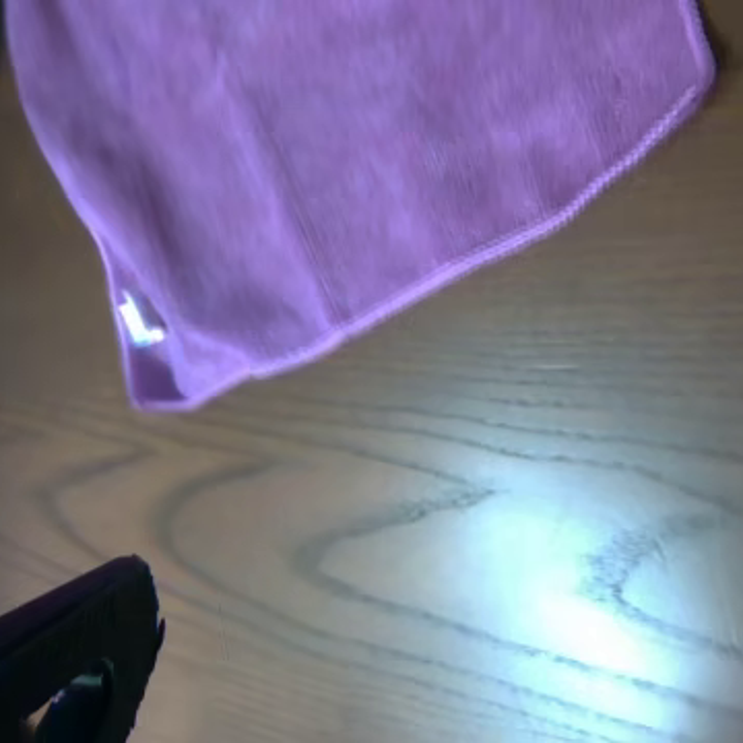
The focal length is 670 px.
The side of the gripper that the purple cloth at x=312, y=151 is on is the left.
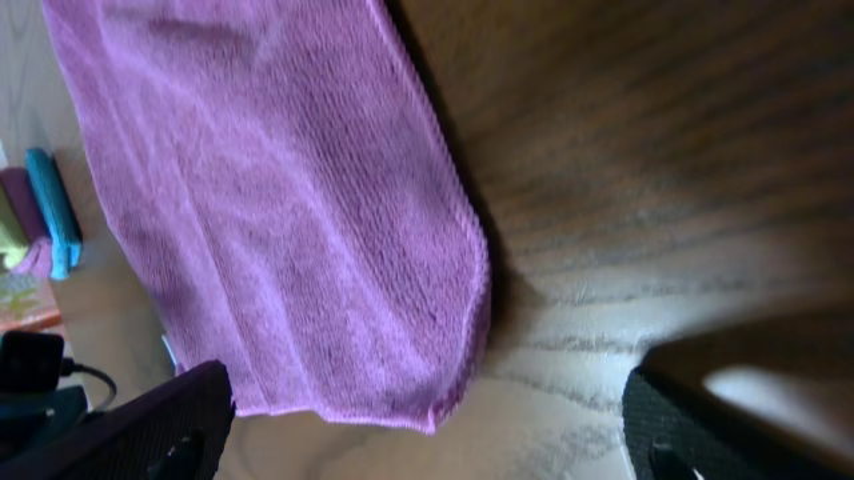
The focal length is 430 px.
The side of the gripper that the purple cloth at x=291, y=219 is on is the left.
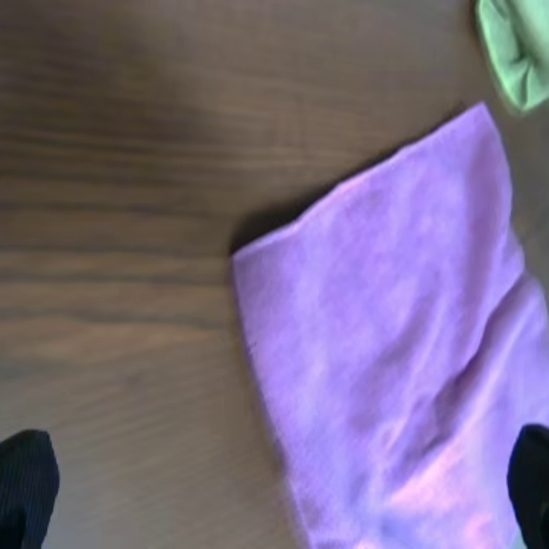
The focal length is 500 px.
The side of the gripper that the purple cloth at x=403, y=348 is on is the right.
